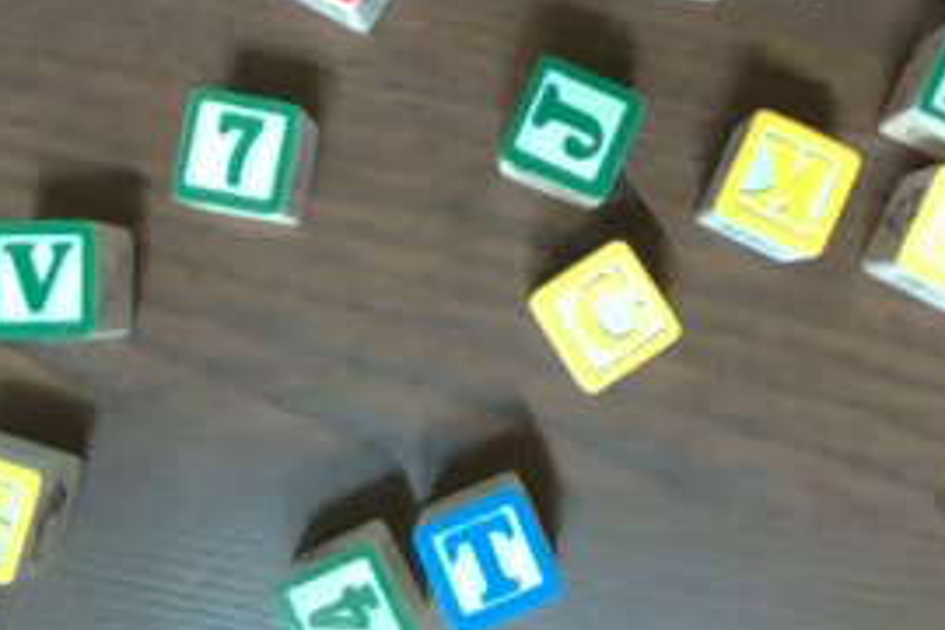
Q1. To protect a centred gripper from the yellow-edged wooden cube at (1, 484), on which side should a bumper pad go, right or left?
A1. Left

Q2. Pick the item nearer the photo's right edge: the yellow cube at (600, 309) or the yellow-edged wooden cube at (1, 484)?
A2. The yellow cube

